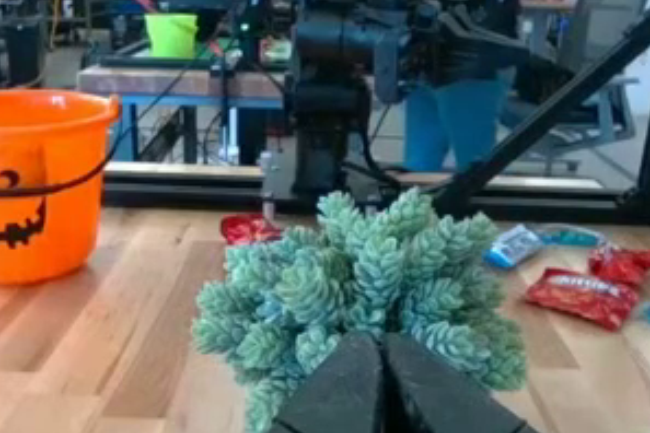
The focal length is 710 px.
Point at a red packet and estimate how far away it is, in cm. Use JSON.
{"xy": [574, 294], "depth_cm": 57.8}
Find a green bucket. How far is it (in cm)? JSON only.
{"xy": [171, 29], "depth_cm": 199.7}
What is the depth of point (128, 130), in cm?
187.1
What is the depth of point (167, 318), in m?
0.53
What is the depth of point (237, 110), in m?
1.91
